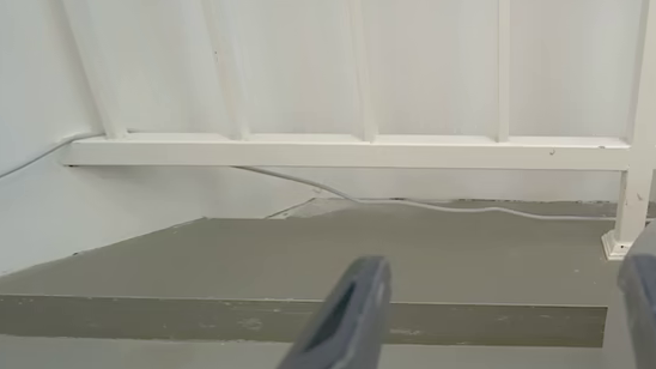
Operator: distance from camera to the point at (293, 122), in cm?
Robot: The point at (293, 122) sits about 118.4 centimeters away.
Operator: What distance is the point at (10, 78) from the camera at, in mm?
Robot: It's about 953 millimeters away.
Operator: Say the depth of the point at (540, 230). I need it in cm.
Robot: That's 95.0 centimeters.
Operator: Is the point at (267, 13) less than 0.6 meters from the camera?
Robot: no
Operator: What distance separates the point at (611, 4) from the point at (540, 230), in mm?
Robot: approx 405 millimeters
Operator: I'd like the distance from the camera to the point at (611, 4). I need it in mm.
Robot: Depth: 930 millimeters.
